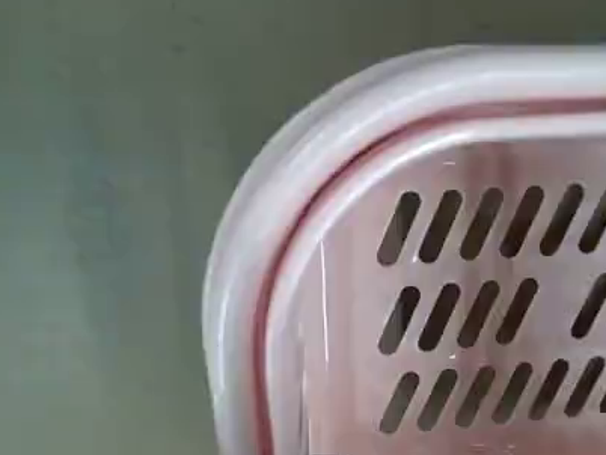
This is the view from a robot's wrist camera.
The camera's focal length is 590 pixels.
Q: Quick one: depth of the spot at pixel (x=489, y=210)? Answer in a sentence.
A: Along the camera's viewing axis, the spot at pixel (x=489, y=210) is 10.1 inches out.
Q: How far into the scene is the spot at pixel (x=89, y=95), counting from the camera? Answer in a sentence.
A: Along the camera's viewing axis, the spot at pixel (x=89, y=95) is 12.0 inches out.
Q: From this vantage point, how far off is the spot at pixel (x=88, y=71)? Answer in a sentence.
A: The range from the camera to the spot at pixel (x=88, y=71) is 11.9 inches.
Q: Can you tell how much farther the camera is from the spot at pixel (x=61, y=184) than from the spot at pixel (x=511, y=283)? Answer in a sentence.
A: Seen from the camera, the spot at pixel (x=61, y=184) lies further off than the spot at pixel (x=511, y=283) by about 2.1 inches.
